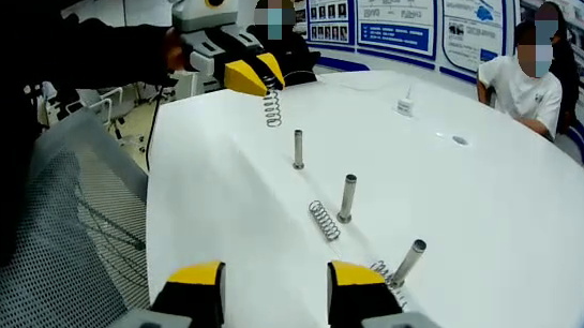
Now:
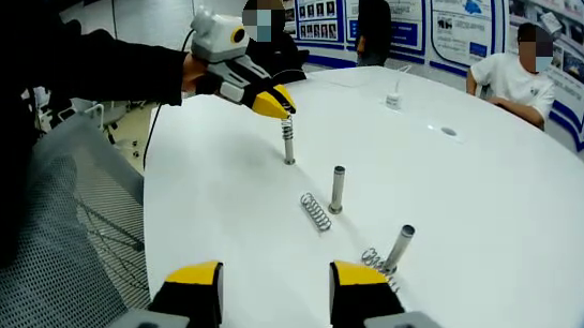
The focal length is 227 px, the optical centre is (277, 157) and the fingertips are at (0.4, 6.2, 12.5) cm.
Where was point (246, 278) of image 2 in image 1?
[249, 279]
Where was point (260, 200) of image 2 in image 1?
[267, 206]
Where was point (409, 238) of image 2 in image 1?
[420, 253]
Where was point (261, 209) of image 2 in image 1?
[268, 215]
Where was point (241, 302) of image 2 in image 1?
[243, 303]
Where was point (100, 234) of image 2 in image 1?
[102, 231]
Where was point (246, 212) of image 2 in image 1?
[252, 217]
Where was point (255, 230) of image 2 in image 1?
[260, 237]
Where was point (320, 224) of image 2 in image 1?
[328, 233]
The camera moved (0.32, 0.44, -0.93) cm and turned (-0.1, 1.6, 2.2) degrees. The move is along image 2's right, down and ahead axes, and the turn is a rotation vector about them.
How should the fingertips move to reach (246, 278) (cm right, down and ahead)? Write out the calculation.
In image 1: (249, 279)
Lens distortion: too large to triangulate
Estimated depth ≈ 18.6 cm
Right of the camera ≈ -2.8 cm
Down from the camera ≈ 11.1 cm
Offset = (right, down, depth) - fingertips = (-2.8, 11.1, 18.6) - (0.4, 6.2, 12.5) = (-3.2, 4.9, 6.1) cm
Is that point where the fingertips would close? no
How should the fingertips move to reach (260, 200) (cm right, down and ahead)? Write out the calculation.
In image 1: (267, 206)
Lens distortion: small
Corrected for the turn = (267, 206) rotated by (0.1, -1.6, -2.2) degrees = (263, 206)
Disparity in y = 206 - 200 = 6 px, too small to triangulate
Estimated depth ≈ 27.7 cm
Right of the camera ≈ -2.0 cm
Down from the camera ≈ 5.4 cm
Offset = (right, down, depth) - fingertips = (-2.0, 5.4, 27.7) - (0.4, 6.2, 12.5) = (-2.4, -0.8, 15.2) cm
Is that point where the fingertips would close? no
